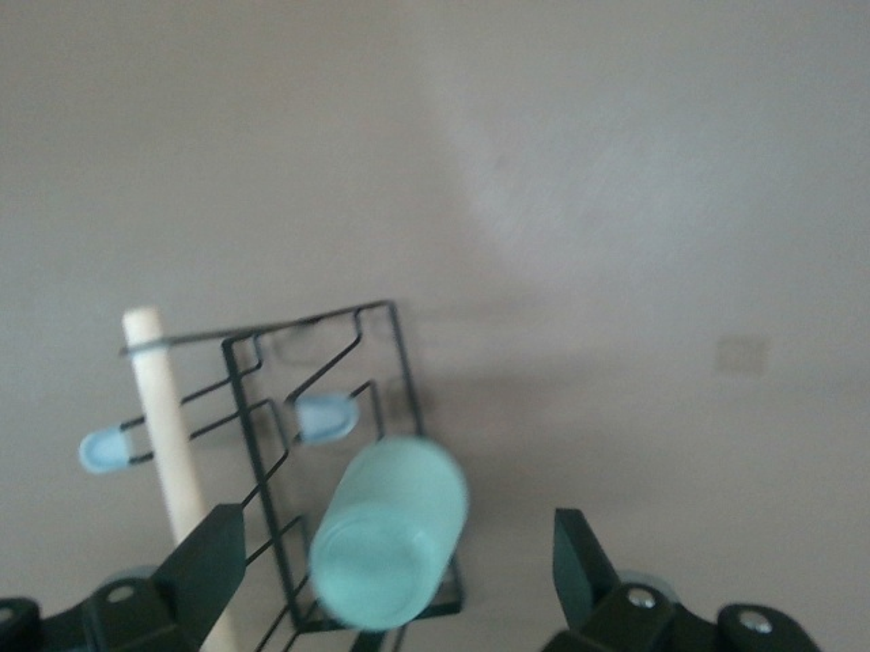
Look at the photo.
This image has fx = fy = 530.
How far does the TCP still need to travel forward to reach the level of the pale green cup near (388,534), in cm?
5.2
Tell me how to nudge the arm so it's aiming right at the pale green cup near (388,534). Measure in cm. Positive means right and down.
(-1.0, +3.3)
